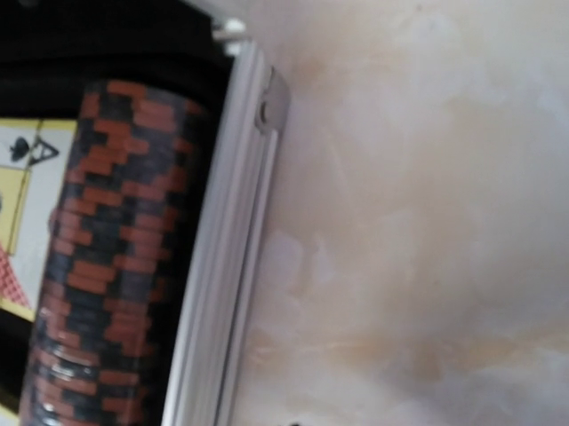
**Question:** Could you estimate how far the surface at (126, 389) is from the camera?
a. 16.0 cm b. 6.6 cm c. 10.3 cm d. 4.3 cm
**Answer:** c.

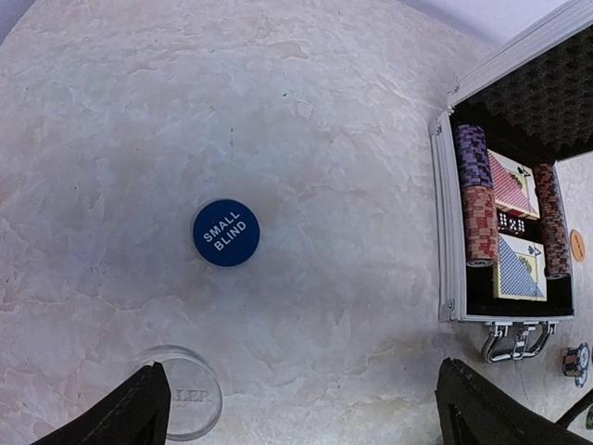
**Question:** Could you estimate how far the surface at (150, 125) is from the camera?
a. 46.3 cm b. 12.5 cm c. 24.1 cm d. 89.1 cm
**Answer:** c.

